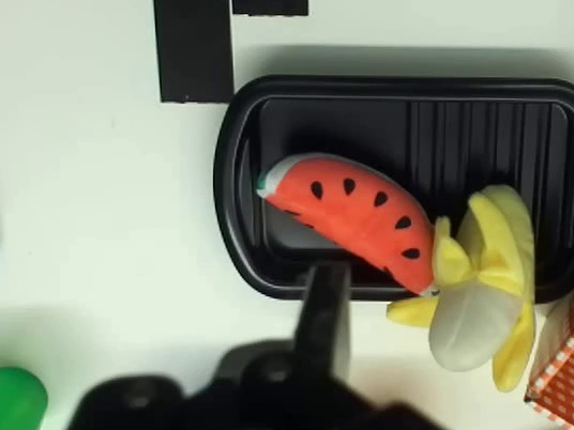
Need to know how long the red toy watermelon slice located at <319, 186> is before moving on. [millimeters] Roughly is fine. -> ~112 mm
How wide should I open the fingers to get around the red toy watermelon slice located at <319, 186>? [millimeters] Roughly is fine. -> ~53 mm
